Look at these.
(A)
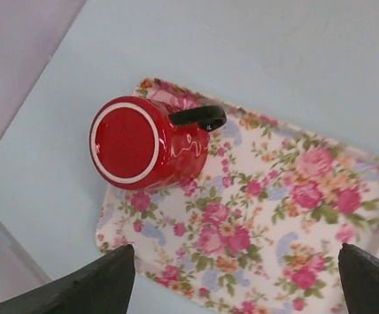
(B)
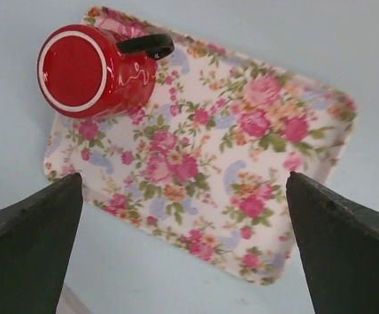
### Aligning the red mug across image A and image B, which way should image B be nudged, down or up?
Down

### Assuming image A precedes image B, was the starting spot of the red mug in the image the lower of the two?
Yes

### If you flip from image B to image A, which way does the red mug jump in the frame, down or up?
Down

